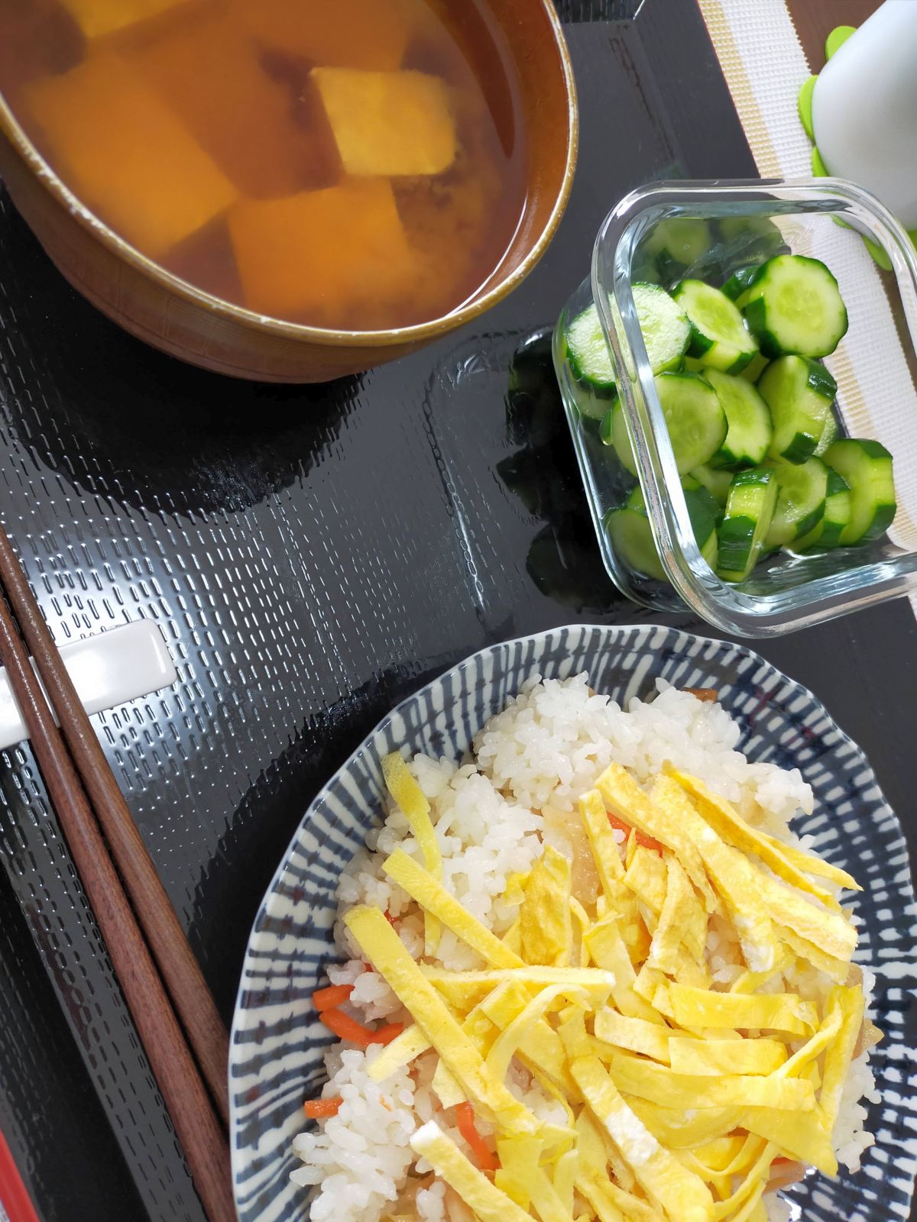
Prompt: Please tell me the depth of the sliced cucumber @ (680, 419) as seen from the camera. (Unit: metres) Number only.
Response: 0.285

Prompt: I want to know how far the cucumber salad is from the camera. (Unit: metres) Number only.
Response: 0.300

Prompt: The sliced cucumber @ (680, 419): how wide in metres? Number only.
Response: 0.025

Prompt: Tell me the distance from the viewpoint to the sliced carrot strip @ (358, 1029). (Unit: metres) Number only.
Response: 0.280

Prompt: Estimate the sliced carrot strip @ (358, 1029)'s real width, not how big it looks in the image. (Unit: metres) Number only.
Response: 0.004

